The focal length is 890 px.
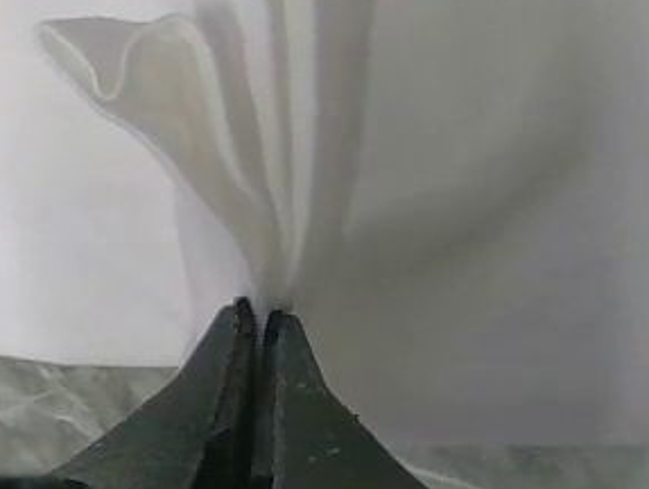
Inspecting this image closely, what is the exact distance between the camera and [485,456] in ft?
0.67

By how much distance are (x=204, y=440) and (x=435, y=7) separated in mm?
120

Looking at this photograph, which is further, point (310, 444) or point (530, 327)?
point (530, 327)

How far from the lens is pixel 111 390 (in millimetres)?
255

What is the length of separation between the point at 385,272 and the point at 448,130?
33mm

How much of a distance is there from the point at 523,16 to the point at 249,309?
0.270 ft

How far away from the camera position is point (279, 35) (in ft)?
0.57

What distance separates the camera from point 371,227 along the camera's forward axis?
0.19 meters

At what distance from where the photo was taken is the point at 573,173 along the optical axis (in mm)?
177

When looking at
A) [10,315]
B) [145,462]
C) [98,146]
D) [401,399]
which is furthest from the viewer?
[10,315]

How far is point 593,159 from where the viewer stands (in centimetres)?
17.5

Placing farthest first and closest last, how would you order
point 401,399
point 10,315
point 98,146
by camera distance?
point 10,315
point 98,146
point 401,399

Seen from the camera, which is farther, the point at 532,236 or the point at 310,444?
the point at 532,236

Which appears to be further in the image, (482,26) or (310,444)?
(482,26)

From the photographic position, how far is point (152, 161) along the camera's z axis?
0.23m

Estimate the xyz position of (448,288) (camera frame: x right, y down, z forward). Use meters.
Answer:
(0.026, 0.009, 0.189)

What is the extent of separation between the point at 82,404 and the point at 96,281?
39mm

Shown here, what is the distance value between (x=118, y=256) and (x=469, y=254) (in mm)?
105

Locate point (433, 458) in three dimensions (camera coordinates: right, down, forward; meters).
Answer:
(0.025, 0.050, 0.210)

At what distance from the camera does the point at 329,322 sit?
0.19m

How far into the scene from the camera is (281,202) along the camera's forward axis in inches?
6.55

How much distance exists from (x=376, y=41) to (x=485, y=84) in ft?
0.08

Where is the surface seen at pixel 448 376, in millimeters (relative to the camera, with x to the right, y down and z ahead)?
(27, 29, 193)
